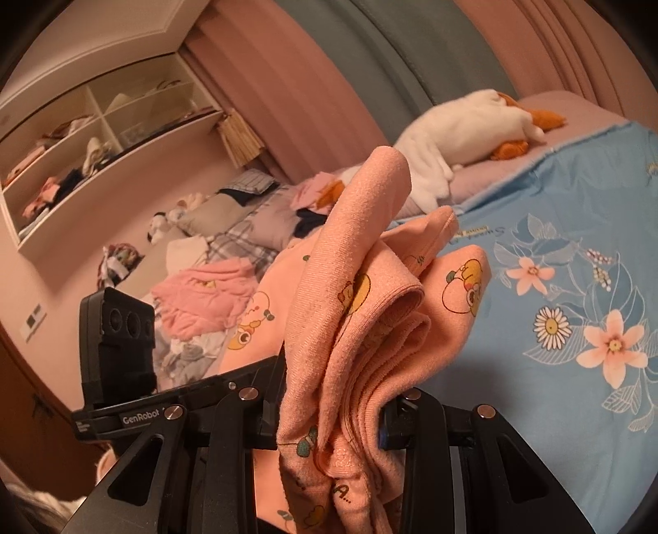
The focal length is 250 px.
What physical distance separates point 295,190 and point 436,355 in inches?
51.38

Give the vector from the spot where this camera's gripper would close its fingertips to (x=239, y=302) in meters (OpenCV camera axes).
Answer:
(-0.346, 0.043, 0.816)

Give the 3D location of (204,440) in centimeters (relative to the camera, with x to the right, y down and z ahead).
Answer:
(-4.0, 5.1, 6.3)

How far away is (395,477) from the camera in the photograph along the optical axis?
0.255 feet

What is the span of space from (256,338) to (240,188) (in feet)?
4.79

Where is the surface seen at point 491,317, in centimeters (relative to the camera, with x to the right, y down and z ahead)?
(23.8, 5.1, 31.2)

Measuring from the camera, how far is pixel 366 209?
81 millimetres

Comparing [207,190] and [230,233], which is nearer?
[230,233]

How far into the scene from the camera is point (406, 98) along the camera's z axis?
105.1 centimetres

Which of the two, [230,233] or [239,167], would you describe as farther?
[239,167]

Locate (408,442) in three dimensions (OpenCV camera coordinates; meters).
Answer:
(0.025, 0.050, 0.065)

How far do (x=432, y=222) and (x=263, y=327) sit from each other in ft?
0.41

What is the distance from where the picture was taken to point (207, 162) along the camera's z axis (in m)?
1.55

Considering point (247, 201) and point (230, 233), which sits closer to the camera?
point (230, 233)

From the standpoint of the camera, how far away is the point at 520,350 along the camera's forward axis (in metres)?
0.24

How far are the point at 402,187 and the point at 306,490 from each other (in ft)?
0.39

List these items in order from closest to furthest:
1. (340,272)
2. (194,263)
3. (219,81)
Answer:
(340,272)
(194,263)
(219,81)

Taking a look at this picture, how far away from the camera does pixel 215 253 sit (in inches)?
41.23

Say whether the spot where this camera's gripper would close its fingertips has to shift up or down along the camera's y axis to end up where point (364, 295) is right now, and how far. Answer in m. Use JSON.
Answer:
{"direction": "up", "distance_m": 0.033}

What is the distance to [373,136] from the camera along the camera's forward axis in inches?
51.62

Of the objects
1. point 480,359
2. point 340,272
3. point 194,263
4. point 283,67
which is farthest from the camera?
point 283,67

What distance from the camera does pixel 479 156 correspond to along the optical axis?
22.48 inches

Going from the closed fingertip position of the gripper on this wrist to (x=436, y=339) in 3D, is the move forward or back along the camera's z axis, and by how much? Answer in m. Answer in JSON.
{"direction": "back", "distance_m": 0.041}

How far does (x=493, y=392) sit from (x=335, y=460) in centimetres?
25.6

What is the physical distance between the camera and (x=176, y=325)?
81.1cm

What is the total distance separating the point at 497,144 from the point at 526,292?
18.95 inches

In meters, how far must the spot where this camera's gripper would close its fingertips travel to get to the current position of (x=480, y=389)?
0.23
